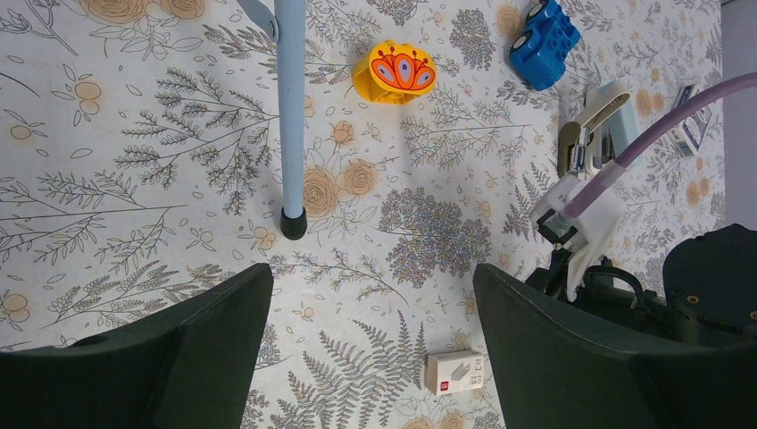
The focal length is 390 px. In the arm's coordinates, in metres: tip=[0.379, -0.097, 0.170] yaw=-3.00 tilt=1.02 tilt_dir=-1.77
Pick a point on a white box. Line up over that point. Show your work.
White box: pixel (455, 368)
Where the gripper would land: (275, 253)
Error right in the picture ≈ 0.160 m
Error up in the picture ≈ -0.105 m
Picture right, in the arm's axes = (cos(yaw), sin(yaw)) = (cos(-3.00), sin(-3.00)) = (-0.990, -0.141)
Picture up, in the arm's axes = (-sin(yaw), cos(yaw)) = (0.141, -0.990)
Move = error right × picture right + error up × picture up = 0.160 × (-0.990, -0.141) + (-0.105) × (0.141, -0.990) = (-0.173, 0.081) m
Target = tip + move = (0.379, -0.097) + (-0.173, 0.081) = (0.206, -0.016) m
Distance to move = √((-0.173)² + 0.081²) = 0.191 m
Lined up to begin with (within 0.02 m)? 0.191 ≥ 0.02, so no
